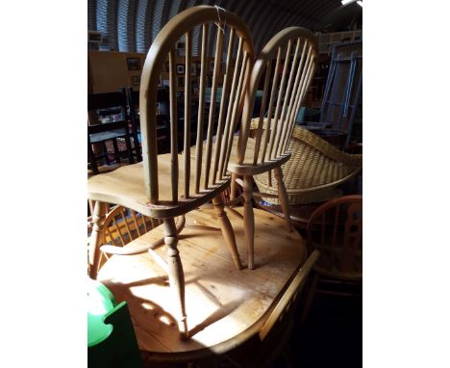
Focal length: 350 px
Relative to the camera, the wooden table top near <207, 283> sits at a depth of 4 ft.
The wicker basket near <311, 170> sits 6 ft from the camera.
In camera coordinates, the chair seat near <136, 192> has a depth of 3 ft.
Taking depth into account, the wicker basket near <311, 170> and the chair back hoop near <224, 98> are 3 ft apart.
